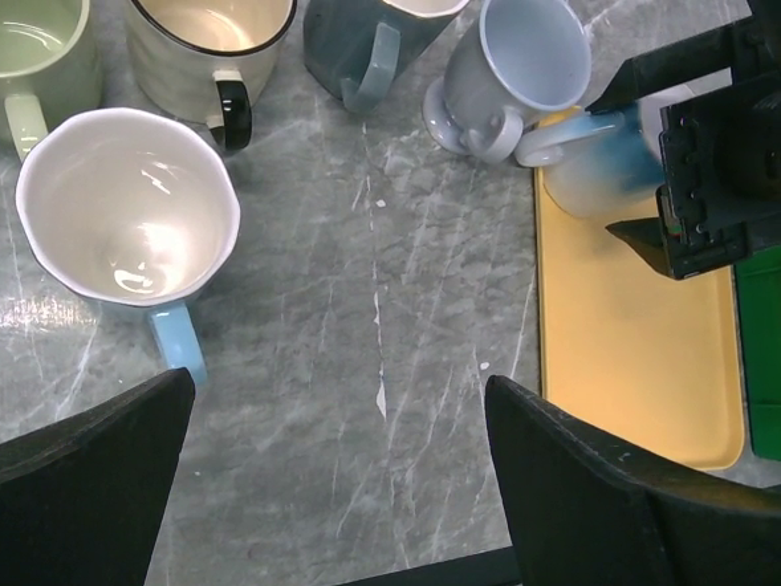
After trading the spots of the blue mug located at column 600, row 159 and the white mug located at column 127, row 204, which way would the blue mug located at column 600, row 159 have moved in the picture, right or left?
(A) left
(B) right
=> A
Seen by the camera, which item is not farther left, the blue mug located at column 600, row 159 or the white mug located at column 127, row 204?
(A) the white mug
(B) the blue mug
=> B
